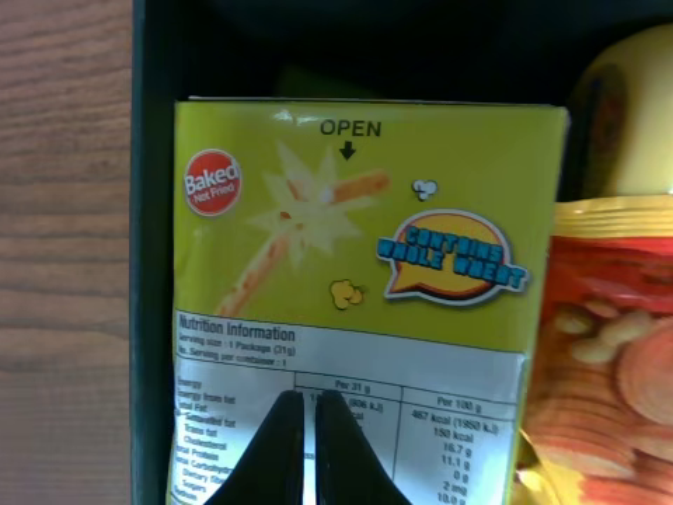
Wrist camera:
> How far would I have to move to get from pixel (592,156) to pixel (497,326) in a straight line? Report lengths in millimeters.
Around 45 millimeters, point to point.
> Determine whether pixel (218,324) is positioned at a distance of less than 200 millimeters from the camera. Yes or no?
yes
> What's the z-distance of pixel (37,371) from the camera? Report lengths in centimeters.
Depth: 18.6 centimeters.
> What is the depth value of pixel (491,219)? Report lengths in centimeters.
8.6 centimeters, roughly.
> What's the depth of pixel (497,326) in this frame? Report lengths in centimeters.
Approximately 8.8 centimeters.
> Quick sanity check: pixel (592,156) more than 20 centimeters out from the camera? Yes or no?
no
